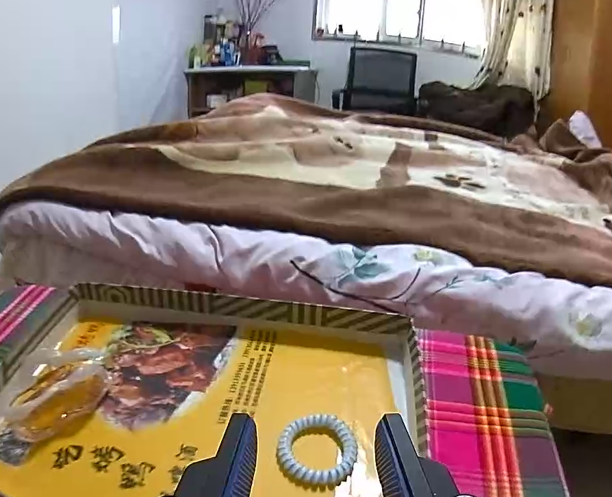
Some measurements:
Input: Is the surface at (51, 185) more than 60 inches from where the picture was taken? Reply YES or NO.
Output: NO.
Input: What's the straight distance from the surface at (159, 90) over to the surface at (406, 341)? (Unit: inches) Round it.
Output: Approximately 91 inches.
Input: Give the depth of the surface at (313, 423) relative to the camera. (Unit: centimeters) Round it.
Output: Approximately 27 centimeters.
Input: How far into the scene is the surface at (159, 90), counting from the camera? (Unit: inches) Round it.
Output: Approximately 87 inches.
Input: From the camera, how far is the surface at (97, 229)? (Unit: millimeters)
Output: Approximately 687 millimeters.
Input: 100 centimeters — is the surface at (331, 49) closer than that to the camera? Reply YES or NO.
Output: NO.
